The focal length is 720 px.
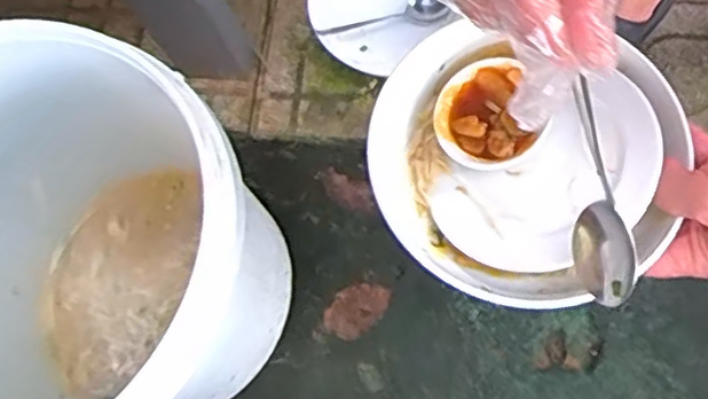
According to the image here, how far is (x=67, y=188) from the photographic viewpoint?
2.555 ft

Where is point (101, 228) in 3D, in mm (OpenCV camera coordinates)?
(-263, 26, 818)

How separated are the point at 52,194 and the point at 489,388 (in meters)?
0.483

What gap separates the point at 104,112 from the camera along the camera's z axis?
2.561 ft

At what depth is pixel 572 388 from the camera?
74.9cm

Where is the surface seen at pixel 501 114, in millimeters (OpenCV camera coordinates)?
(97, -56, 457)

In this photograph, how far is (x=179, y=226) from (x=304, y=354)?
7.77 inches

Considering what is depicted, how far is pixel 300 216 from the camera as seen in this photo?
82.9 centimetres

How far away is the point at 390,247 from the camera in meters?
0.819

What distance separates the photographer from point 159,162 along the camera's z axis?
2.783 ft

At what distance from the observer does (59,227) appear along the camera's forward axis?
79.2 cm

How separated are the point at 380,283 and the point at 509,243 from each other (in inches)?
15.05

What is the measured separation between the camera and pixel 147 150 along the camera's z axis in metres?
0.843

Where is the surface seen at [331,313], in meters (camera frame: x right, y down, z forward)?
(-0.019, 0.118, 0.800)

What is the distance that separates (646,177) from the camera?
40.2 cm

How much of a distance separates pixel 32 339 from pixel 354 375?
1.058ft

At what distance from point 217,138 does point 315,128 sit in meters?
0.319
